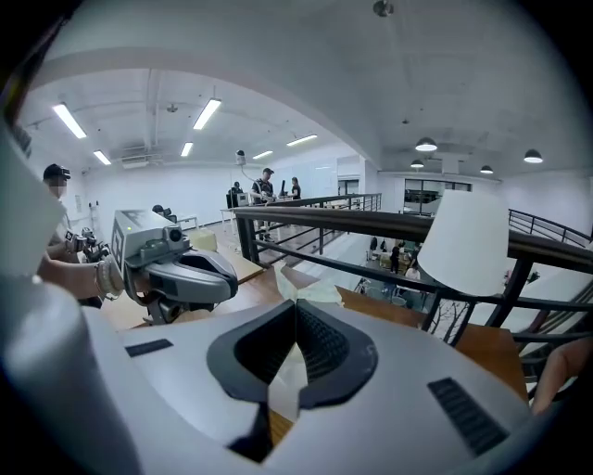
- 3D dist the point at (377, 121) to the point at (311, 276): 414.8cm
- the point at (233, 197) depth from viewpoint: 399.3cm
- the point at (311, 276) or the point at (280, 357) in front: The point at (280, 357)
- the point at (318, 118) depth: 168.3cm
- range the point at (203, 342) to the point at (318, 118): 239.0cm
